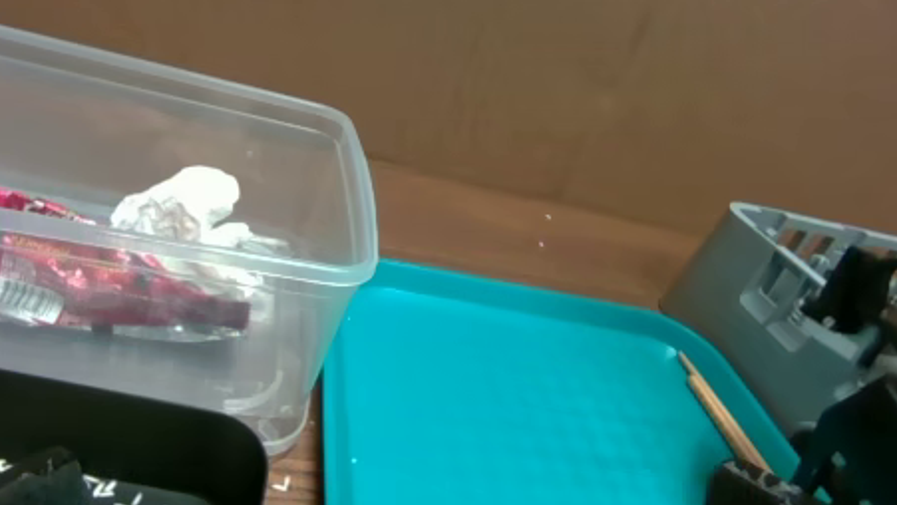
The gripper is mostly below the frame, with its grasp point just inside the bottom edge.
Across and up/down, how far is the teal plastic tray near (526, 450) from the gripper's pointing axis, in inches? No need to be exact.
3 inches right, 7 inches down
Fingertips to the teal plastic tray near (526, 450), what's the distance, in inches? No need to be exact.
11 inches
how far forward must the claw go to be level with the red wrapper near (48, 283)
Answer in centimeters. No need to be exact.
13 centimeters
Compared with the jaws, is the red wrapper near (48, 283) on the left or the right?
Left
